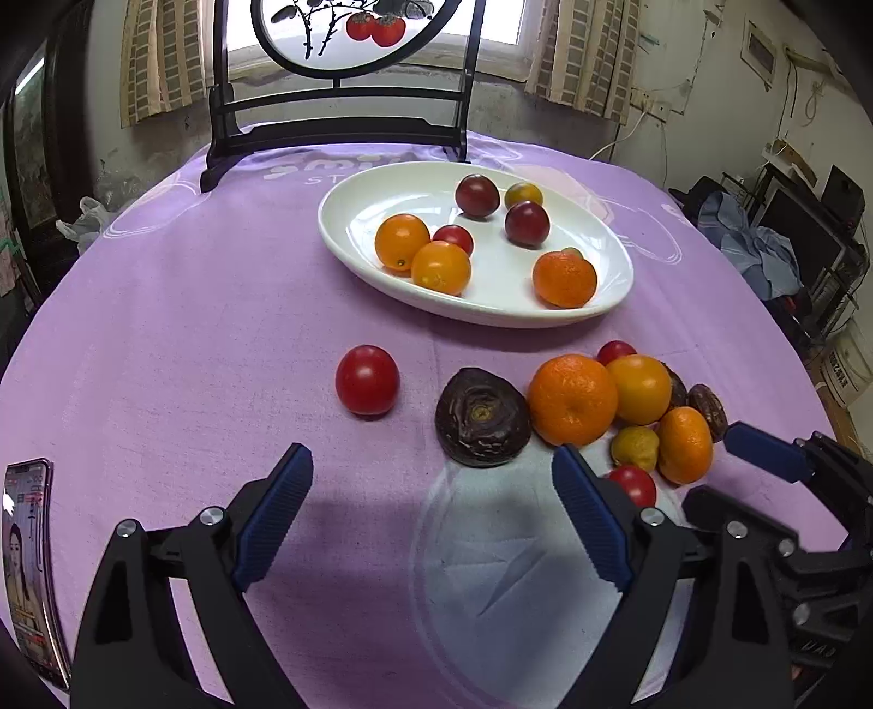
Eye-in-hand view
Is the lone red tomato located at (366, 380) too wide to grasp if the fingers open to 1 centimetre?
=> yes
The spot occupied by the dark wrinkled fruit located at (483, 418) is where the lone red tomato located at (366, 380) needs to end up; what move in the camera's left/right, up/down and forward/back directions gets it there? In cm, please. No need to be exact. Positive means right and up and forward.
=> (+5, -2, +0)
